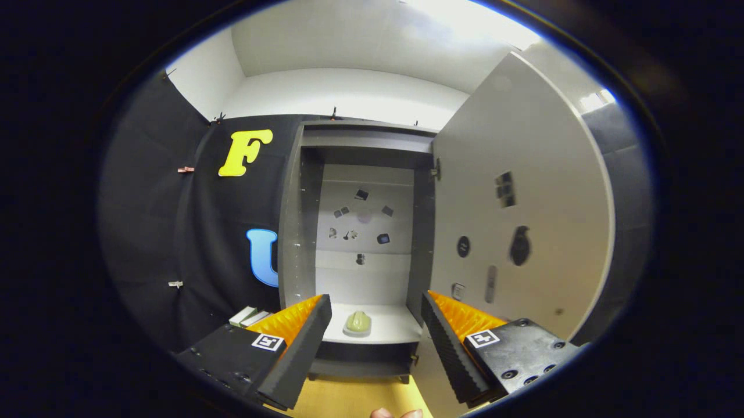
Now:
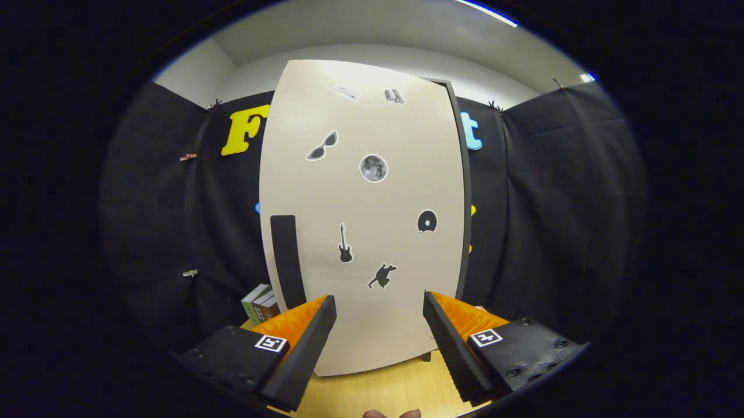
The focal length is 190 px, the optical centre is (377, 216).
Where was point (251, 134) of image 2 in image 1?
[249, 159]
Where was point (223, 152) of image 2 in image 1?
[220, 172]
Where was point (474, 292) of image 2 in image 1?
hidden
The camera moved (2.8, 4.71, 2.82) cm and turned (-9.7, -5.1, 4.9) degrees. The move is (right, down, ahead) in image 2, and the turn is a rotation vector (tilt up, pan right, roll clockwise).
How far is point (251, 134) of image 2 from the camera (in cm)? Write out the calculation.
In image 1: (249, 159)
Lens distortion: too large to triangulate
Depth by eye ≈ 63.8 cm
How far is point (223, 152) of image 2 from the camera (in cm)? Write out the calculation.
In image 1: (220, 172)
Lens distortion: too large to triangulate
Depth by eye ≈ 60.8 cm
